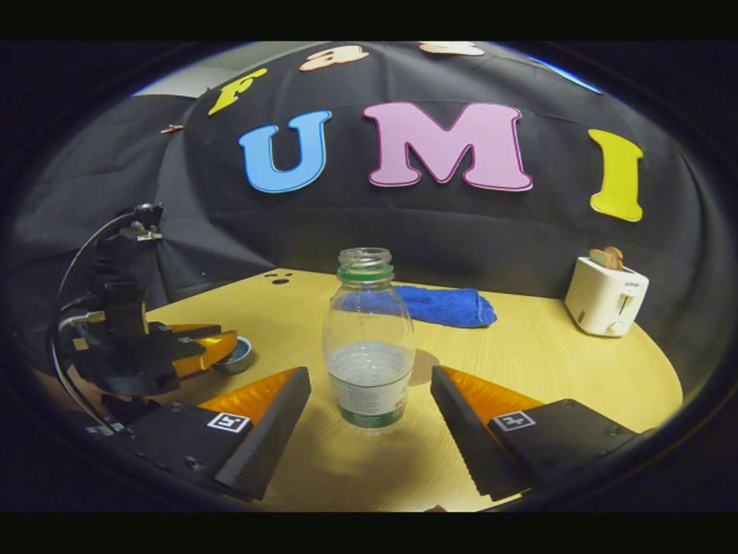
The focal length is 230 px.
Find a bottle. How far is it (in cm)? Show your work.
Pixel: (369, 338)
Opposite edges: (322, 338), (413, 338)
Apparent size = 413 − 322 = 91 px
Physical size ≈ 6.5 cm
Depth = focal length × physical size / apparent size = 230 × 6.5 / 91 = 16.4 cm
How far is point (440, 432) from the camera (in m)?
0.207
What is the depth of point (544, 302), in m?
0.519
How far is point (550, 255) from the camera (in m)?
0.453
